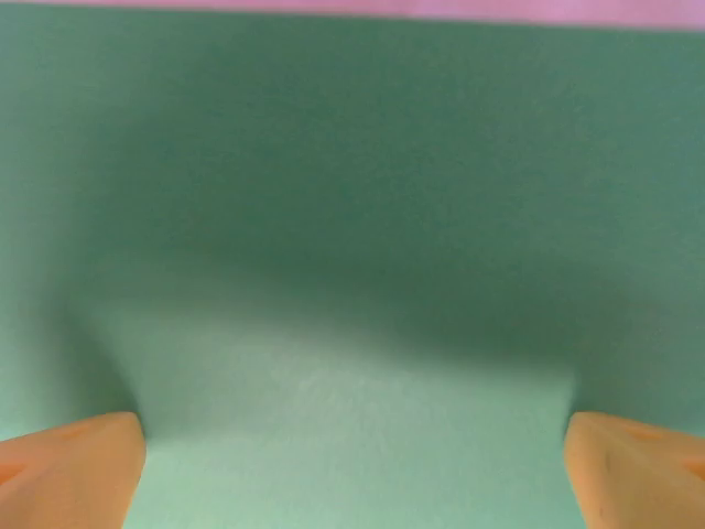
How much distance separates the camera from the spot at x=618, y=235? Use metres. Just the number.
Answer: 0.073
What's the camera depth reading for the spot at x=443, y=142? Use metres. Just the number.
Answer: 0.066
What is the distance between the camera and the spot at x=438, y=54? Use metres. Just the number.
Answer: 0.060
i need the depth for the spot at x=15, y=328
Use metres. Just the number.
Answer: 0.080
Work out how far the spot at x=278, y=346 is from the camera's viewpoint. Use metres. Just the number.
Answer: 0.082
